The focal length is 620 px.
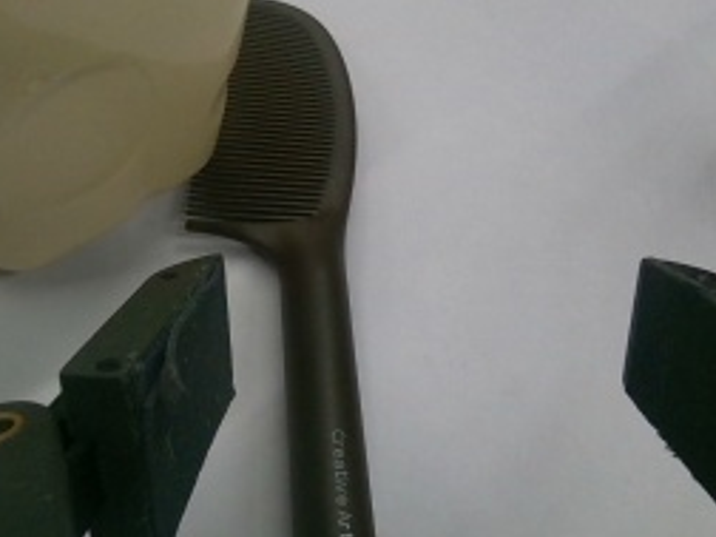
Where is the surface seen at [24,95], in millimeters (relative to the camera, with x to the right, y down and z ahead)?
(-55, -29, 103)

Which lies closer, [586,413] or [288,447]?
[288,447]

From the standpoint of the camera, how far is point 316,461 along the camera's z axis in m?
0.141

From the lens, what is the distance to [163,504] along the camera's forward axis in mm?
75

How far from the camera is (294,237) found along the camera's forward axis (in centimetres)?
17.6

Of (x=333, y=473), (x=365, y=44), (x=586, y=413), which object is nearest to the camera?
(x=333, y=473)

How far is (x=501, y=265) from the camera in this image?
21.1cm

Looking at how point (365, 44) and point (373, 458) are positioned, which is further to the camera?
point (365, 44)

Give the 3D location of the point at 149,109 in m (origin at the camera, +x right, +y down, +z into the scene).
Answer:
(-0.044, -0.033, 0.131)

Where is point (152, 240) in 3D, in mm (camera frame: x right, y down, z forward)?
(-58, -8, 174)

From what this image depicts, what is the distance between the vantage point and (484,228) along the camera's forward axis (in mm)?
217

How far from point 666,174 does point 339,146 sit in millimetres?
154

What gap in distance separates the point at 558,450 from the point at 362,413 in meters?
0.067

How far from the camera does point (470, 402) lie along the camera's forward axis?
0.181m

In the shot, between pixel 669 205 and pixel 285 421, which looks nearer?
pixel 285 421

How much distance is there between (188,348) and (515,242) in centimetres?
15.6

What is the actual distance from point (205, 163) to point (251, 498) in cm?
9.5

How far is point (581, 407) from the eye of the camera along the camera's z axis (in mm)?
193

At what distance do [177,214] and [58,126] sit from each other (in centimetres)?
6.7

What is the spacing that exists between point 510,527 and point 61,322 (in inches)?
5.13

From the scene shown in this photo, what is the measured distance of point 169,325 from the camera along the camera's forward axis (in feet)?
0.263

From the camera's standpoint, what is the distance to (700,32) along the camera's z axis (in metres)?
0.333

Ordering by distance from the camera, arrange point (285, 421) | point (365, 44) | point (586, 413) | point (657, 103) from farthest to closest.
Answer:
point (657, 103) > point (365, 44) > point (586, 413) > point (285, 421)
